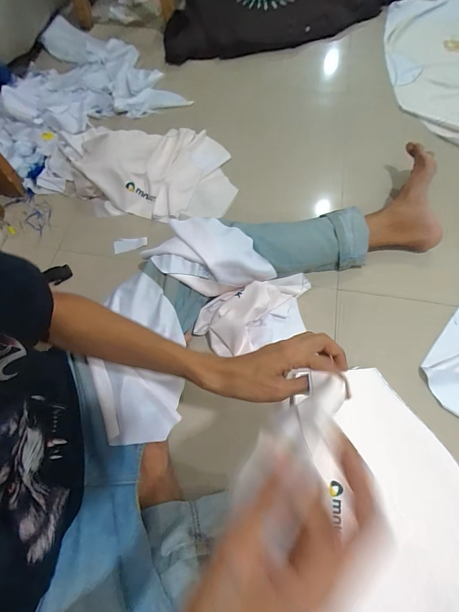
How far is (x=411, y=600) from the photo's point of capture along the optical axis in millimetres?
432

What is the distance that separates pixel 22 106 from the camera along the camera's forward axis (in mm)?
774

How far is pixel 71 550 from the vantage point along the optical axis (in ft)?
1.245

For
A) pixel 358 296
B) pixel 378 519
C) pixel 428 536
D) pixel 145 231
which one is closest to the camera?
pixel 378 519

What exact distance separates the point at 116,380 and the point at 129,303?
133 mm

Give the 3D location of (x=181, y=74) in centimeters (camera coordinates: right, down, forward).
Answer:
(-14.1, -68.0, 92.2)

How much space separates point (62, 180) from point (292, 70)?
720 millimetres

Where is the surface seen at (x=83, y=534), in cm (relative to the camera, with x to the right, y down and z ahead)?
(-18.1, 28.4, 39.0)

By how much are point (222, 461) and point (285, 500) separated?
1.144 ft

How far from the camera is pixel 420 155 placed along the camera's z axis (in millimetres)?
645

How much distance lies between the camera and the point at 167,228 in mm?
679

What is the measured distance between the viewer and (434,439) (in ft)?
1.629

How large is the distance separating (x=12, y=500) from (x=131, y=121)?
0.854 m

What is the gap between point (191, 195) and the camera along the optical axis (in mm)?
704

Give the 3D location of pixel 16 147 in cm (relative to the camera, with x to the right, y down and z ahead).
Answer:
(-52.7, -39.1, 77.8)

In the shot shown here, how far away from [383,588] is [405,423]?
23.2 cm

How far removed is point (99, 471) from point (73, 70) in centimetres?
109.5

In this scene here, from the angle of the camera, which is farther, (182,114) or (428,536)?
(182,114)

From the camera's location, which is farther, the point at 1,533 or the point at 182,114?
the point at 182,114

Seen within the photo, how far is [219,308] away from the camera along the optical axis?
570 millimetres

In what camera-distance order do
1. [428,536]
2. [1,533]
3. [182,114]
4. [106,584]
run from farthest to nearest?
[182,114] > [428,536] > [106,584] > [1,533]

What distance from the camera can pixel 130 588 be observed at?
1.205 ft

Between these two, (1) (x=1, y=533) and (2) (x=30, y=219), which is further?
(2) (x=30, y=219)
